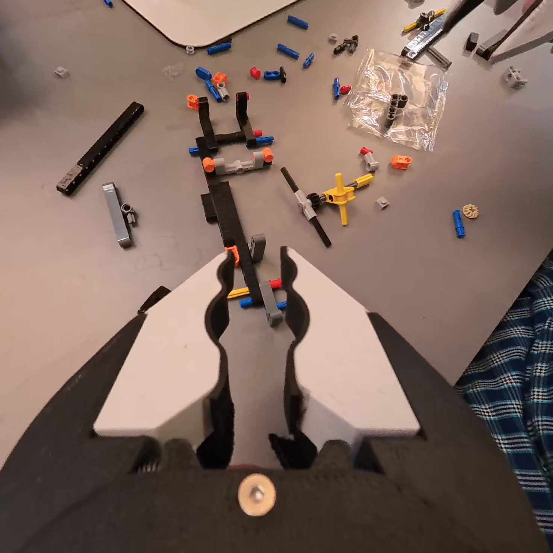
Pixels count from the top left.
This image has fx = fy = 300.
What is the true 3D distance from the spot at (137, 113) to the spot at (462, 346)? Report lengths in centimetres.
roughly 31.3 cm
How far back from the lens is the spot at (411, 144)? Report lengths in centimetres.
roughly 28.6 cm
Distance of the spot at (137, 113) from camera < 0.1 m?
no
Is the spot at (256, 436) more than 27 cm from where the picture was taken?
no
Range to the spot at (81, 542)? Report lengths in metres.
roughly 0.041 m
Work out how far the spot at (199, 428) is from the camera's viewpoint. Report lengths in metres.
roughly 0.068 m
